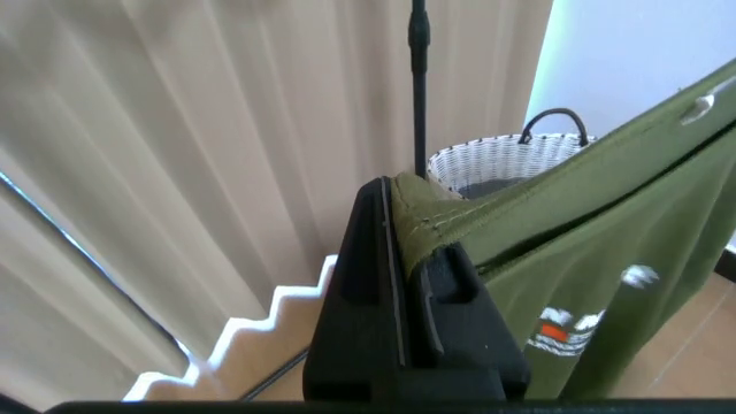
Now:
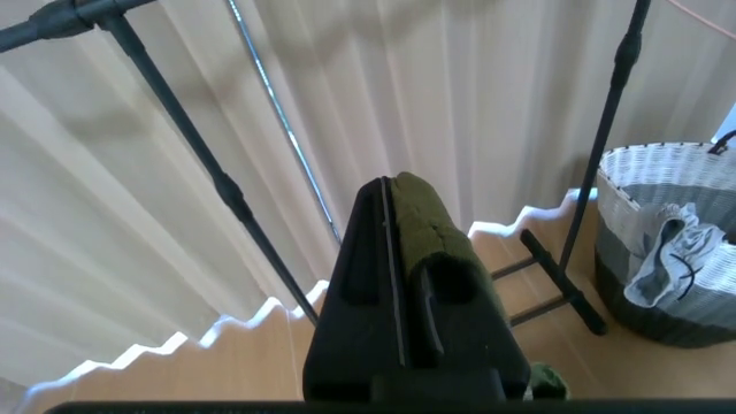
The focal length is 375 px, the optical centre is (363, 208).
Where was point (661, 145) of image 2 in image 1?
[480, 141]
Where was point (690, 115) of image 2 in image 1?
[498, 118]
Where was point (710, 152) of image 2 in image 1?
[519, 142]
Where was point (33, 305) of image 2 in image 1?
out of view
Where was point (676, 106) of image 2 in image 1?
[486, 110]
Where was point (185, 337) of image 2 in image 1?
out of view
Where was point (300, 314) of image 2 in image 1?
out of view
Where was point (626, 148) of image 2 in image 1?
[450, 149]
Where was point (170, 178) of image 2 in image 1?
out of view
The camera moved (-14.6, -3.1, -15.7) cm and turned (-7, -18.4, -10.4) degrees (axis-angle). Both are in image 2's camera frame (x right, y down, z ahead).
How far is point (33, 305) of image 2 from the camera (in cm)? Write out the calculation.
In image 1: out of view, so can't triangulate
Estimated depth ~ 101.5 cm
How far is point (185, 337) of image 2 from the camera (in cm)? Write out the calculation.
In image 1: out of view, so can't triangulate
Estimated depth ~ 131.8 cm
